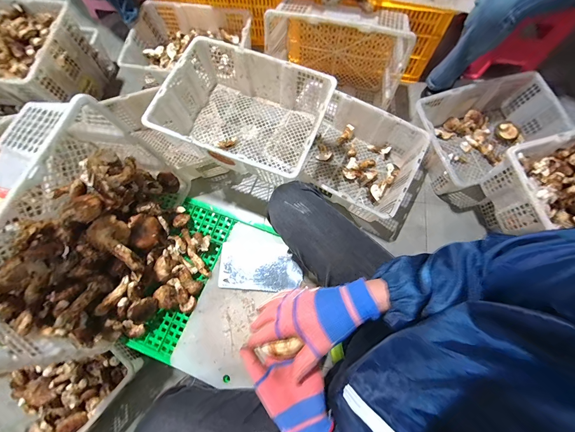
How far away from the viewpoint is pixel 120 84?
1.20m

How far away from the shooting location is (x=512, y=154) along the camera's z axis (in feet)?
2.21

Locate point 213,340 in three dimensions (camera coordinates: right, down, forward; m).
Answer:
(-0.182, 0.304, 0.638)

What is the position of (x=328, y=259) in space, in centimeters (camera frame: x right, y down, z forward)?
(7.4, 8.0, 47.8)

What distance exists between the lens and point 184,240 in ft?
2.31

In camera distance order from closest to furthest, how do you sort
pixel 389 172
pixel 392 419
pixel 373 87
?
pixel 392 419 → pixel 389 172 → pixel 373 87

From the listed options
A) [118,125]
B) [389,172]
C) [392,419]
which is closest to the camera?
[392,419]

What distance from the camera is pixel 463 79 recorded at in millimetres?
1165

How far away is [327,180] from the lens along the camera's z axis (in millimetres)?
1010

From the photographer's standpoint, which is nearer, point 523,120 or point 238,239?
point 238,239

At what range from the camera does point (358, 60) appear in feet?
3.46

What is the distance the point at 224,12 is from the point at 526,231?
134.5 cm

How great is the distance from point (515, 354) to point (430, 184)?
3.020 ft

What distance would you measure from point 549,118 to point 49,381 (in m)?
1.86

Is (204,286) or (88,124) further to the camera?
(204,286)

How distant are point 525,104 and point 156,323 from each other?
1.48m

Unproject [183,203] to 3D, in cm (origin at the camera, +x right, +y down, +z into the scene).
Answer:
(-29.5, -3.5, 74.4)

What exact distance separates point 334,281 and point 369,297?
16.9cm

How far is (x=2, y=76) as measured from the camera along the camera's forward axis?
32.96 inches

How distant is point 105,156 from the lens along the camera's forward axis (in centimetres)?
61.9

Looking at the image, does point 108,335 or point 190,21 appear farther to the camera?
point 190,21

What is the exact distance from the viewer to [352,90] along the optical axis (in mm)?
1143

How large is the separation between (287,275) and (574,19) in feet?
4.38
